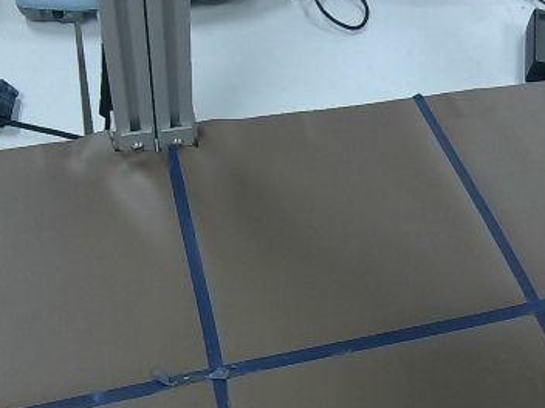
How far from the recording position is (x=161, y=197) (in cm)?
57.7

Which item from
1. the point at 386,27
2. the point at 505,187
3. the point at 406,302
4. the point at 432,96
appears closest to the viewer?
the point at 406,302

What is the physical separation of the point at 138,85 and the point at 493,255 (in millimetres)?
304

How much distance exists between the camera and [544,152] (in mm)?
639

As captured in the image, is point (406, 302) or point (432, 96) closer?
point (406, 302)

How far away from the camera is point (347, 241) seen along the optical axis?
0.56m

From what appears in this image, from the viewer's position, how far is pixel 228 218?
567 mm

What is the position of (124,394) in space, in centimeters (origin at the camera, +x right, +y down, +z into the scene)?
(-9.6, 12.5, 46.4)

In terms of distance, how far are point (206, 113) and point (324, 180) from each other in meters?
0.21

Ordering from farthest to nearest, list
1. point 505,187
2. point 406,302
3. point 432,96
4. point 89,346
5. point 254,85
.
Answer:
point 254,85 → point 432,96 → point 505,187 → point 406,302 → point 89,346

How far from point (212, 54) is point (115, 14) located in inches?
12.63

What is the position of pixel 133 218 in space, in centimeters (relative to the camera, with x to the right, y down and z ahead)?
(-10.7, 1.2, 56.1)

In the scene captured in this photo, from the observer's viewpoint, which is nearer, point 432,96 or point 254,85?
point 432,96

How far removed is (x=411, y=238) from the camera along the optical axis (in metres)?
0.56

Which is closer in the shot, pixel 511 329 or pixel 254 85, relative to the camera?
pixel 511 329

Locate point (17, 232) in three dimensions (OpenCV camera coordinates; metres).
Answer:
(-0.191, 0.022, 0.545)

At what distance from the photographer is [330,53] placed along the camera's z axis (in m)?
0.84

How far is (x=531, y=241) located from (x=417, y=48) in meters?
0.36

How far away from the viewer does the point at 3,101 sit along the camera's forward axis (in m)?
0.72

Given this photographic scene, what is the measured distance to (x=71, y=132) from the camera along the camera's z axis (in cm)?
72.5

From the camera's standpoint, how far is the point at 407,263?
549mm

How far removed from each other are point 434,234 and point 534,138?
0.16 metres

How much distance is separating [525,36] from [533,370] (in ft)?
1.72
